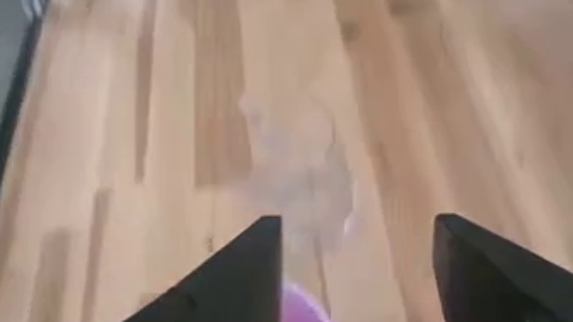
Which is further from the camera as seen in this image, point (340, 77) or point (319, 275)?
point (340, 77)

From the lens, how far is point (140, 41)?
540 mm

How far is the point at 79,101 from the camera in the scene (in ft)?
1.70

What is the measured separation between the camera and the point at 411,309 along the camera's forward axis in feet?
1.05

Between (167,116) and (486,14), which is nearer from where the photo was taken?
(486,14)

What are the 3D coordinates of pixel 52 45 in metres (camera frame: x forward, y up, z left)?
(0.583, 0.122, 0.246)

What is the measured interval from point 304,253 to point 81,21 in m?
0.39

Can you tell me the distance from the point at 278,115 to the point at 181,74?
0.380 ft

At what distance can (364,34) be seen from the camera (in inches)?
17.73

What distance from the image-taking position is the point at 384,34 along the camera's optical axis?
0.44 m

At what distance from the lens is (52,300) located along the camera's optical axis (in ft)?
1.33

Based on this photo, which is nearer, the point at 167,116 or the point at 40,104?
the point at 167,116

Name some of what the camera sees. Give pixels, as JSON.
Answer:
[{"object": "glass cup", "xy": [302, 178]}]

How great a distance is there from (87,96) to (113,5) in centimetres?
12.6

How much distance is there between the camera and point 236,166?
0.42 metres

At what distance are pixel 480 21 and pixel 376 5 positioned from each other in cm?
9.0

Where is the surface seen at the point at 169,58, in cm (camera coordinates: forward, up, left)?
(51.2, 9.5, 10.8)

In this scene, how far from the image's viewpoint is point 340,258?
35.0 cm
